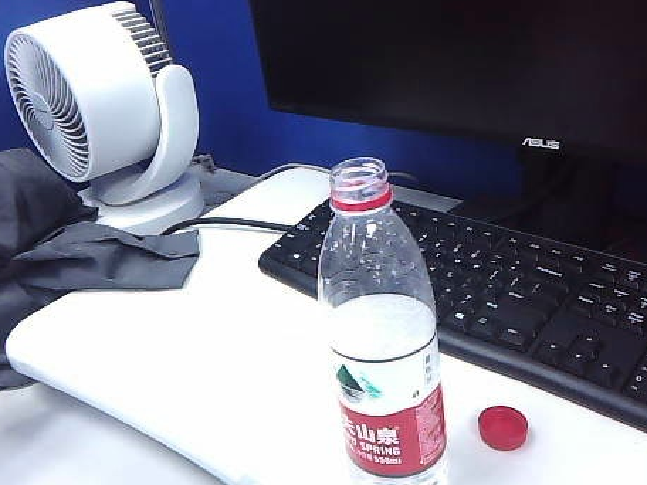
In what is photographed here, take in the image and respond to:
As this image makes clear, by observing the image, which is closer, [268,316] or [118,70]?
[268,316]

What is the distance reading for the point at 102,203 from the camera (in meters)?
0.85

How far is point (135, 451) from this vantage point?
0.52 metres

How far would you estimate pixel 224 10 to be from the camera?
0.89 m

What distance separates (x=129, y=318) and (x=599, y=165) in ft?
1.47

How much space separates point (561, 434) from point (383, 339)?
19.0 cm

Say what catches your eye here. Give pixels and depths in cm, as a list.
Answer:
- white fan (105, 101): 72.3 cm
- red cap (502, 426): 44.9 cm
- black keyboard (537, 298): 53.7 cm
- table (183, 376): 54.4 cm
- plastic bottle (380, 342): 33.9 cm

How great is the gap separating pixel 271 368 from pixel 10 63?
0.53 m

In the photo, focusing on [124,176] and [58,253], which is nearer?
[58,253]

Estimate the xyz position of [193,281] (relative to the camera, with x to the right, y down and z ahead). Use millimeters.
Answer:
(-136, 41, 671)

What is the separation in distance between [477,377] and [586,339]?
0.09 meters

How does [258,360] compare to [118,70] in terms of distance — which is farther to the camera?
[118,70]

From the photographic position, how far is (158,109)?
768 millimetres

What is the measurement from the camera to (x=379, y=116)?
62.0cm

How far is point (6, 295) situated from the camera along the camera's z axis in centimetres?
65.5

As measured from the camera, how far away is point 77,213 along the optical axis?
31.00 inches

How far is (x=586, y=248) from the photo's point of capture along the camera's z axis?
0.58 meters

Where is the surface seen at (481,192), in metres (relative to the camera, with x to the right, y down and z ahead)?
(0.181, -0.058, 0.751)
